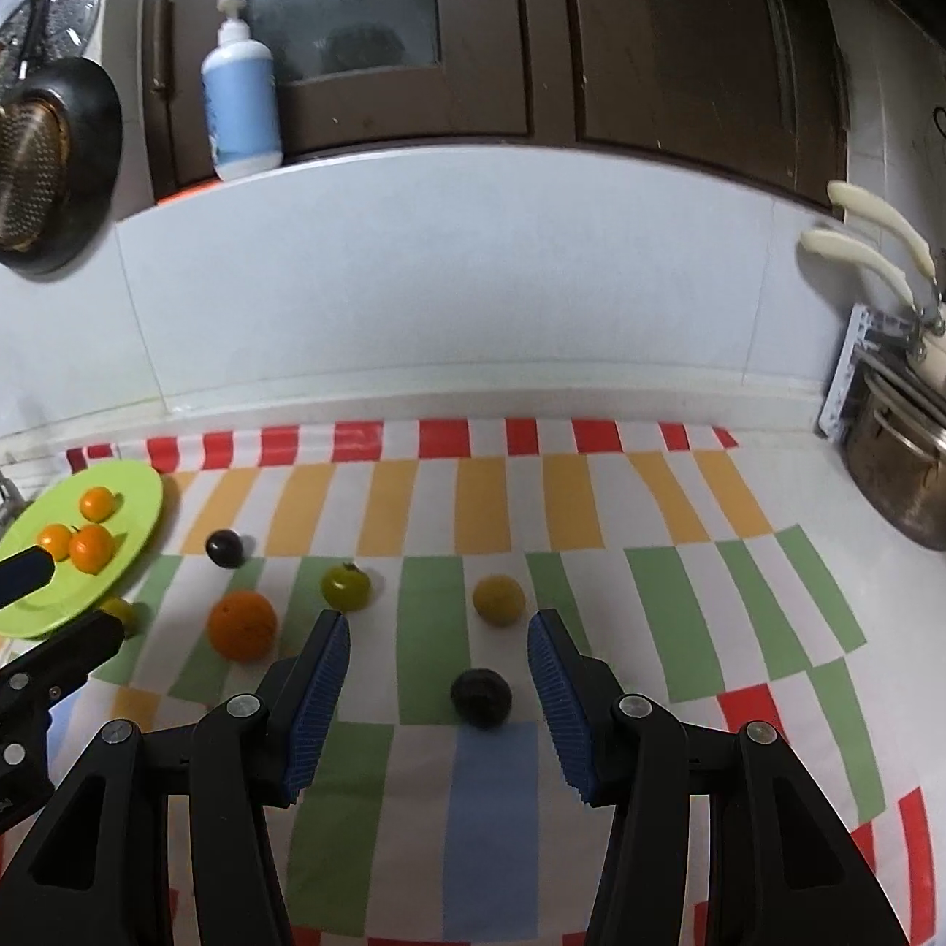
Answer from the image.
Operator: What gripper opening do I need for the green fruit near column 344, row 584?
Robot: About 1.2 inches, judging by the image.
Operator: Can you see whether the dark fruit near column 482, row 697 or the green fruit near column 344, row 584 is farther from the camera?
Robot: Looks like the green fruit.
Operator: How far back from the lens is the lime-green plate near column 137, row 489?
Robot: 13.7 inches from the camera.
